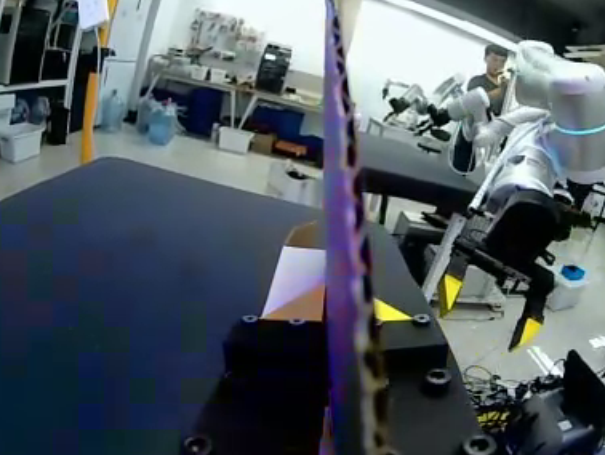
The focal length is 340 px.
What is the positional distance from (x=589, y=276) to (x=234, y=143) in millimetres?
4353

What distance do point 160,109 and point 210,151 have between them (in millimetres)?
759

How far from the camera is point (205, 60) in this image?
4236mm

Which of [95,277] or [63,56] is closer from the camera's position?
[95,277]

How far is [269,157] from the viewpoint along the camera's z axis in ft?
13.387

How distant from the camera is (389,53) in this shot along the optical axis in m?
4.212

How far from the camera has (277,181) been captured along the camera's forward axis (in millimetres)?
2434

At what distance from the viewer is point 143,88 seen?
12.897 feet

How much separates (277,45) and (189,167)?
2141 mm

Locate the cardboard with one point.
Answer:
[343,109]

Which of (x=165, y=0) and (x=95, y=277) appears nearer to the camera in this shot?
(x=95, y=277)

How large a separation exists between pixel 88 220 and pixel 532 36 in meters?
5.611

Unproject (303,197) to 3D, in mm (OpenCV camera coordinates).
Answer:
(5, -199, 2266)

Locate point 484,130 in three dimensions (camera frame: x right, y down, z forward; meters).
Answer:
(0.799, -0.405, 1.289)

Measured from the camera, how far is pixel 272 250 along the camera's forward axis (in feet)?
1.709

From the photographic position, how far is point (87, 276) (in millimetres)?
339

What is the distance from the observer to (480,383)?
1.247m

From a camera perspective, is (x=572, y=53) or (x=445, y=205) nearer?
(x=445, y=205)
